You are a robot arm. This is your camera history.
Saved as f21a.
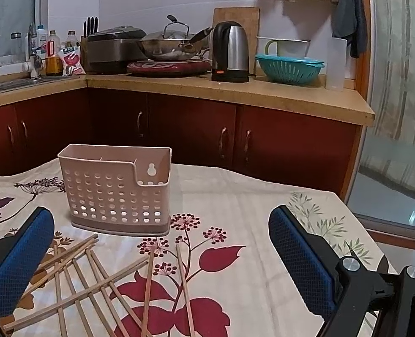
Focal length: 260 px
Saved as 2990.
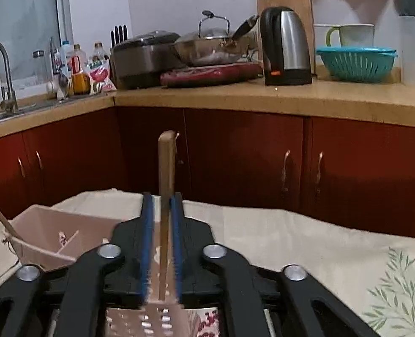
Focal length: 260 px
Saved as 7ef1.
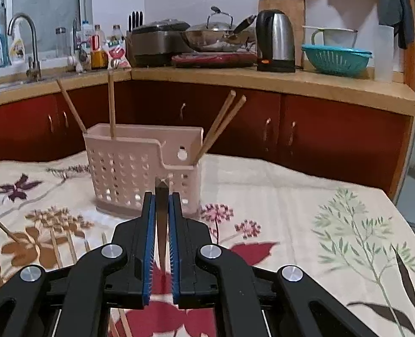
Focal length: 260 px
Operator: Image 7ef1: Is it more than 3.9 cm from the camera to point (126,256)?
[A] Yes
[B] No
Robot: A
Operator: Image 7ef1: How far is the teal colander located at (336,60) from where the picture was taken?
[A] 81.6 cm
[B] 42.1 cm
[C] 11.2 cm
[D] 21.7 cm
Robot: A
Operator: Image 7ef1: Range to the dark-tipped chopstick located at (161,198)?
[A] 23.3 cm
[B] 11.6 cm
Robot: B
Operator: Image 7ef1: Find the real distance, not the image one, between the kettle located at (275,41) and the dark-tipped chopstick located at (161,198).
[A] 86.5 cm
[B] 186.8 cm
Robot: A
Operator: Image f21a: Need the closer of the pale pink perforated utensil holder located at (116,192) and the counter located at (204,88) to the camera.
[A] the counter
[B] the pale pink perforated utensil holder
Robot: B
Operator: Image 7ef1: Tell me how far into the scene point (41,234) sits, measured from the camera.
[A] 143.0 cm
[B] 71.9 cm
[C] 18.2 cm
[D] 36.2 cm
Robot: D
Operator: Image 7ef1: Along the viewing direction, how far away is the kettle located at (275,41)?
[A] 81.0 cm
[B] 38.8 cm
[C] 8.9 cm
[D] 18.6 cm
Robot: A
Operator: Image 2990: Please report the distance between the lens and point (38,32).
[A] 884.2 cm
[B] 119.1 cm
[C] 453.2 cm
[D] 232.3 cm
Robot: B
